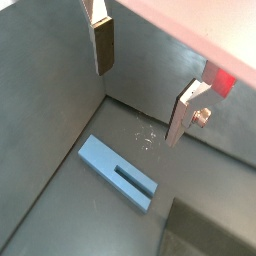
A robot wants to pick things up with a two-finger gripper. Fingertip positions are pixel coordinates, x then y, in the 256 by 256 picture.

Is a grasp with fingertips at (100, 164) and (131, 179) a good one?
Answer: No

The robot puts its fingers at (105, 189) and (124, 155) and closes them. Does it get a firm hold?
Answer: Yes

